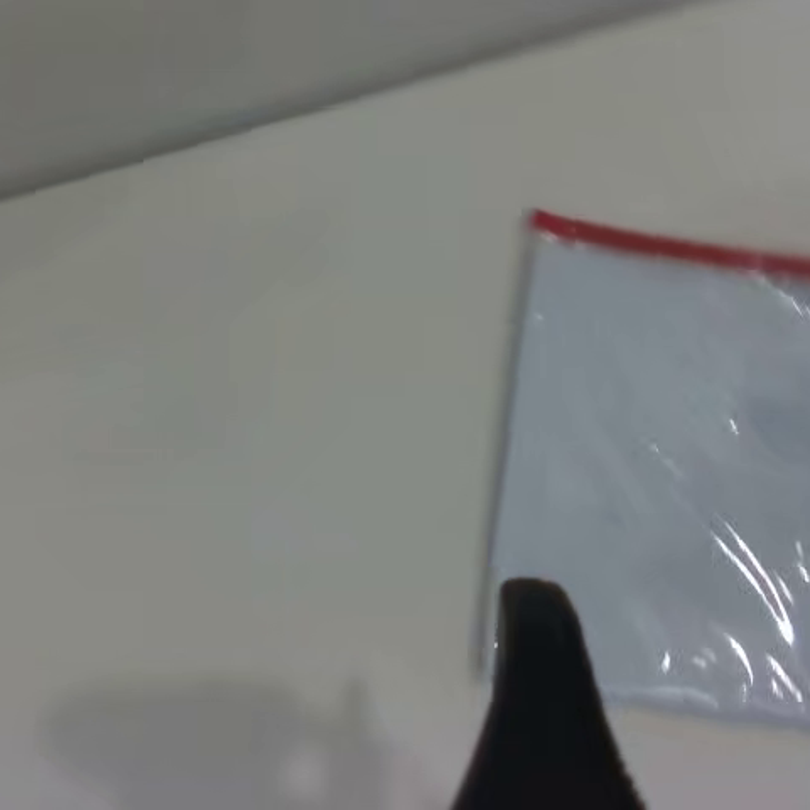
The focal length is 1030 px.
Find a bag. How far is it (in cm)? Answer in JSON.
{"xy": [699, 488], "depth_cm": 49.4}
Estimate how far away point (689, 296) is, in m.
0.527
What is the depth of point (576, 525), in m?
0.482
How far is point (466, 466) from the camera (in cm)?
48.7
